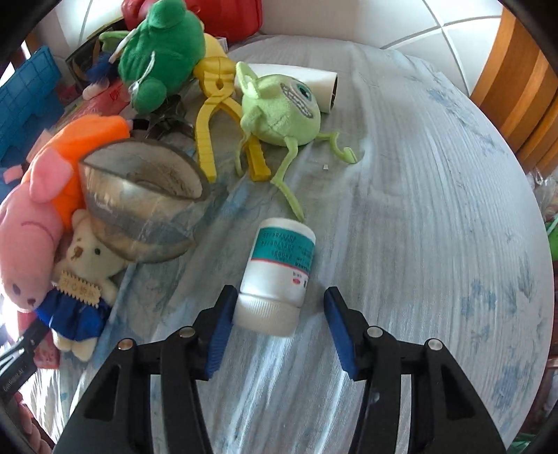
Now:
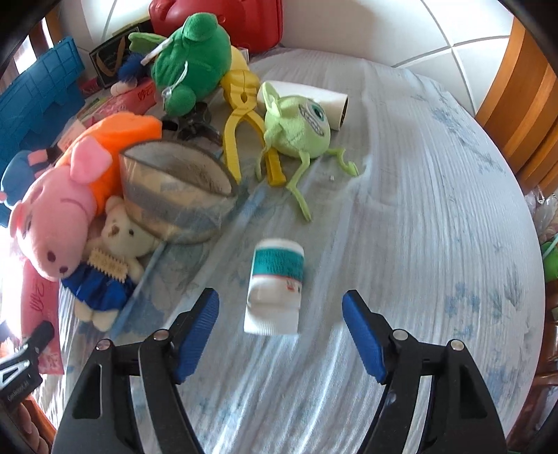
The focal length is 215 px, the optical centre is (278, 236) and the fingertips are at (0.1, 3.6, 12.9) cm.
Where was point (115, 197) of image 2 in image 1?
[81, 211]
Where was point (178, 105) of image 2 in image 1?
[146, 101]
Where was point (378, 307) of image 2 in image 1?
[389, 317]
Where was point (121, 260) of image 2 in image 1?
[92, 282]
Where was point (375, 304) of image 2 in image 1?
[385, 314]
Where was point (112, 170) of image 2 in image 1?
[74, 182]
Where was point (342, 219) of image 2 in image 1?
[342, 217]
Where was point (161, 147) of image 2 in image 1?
[126, 149]
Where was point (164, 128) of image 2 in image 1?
[134, 128]
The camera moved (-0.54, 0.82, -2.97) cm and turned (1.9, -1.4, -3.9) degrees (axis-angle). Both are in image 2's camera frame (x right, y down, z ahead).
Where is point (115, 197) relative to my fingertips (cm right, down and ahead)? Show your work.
In image 1: (81, 211)
Lens distortion: too large to triangulate
Estimated depth ≈ 14.8 cm
Right of the camera ≈ -14.5 cm
Down from the camera ≈ -3.4 cm
From the fingertips = (right, down, depth) - fingertips = (-14.5, -3.4, 14.8) - (0.1, 3.6, 12.9) = (-14.6, -7.0, 1.9) cm
Between the fingers? no
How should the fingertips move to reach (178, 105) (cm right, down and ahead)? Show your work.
In image 1: (146, 101)
Lens distortion: too large to triangulate
Estimated depth ≈ 18.5 cm
Right of the camera ≈ -11.1 cm
Down from the camera ≈ -14.3 cm
From the fingertips = (right, down, depth) - fingertips = (-11.1, -14.3, 18.5) - (0.1, 3.6, 12.9) = (-11.2, -17.9, 5.6) cm
Between the fingers? no
